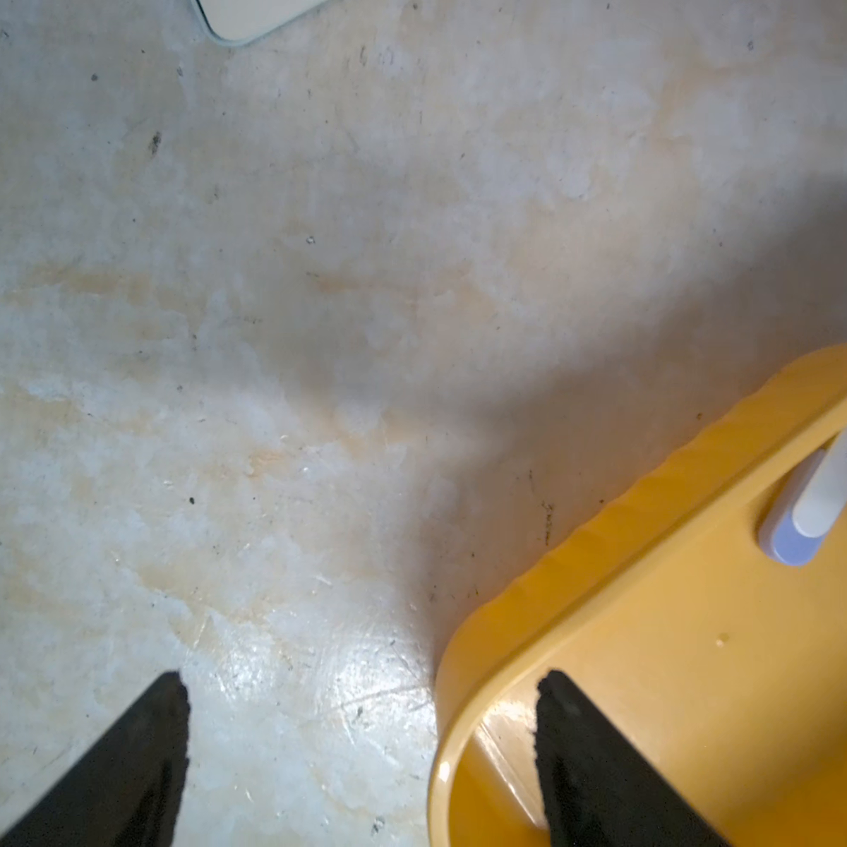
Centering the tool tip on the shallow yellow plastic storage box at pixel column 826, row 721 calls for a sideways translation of 18 cm right.
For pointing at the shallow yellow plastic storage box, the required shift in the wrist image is down.
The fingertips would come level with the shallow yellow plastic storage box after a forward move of 6 cm.
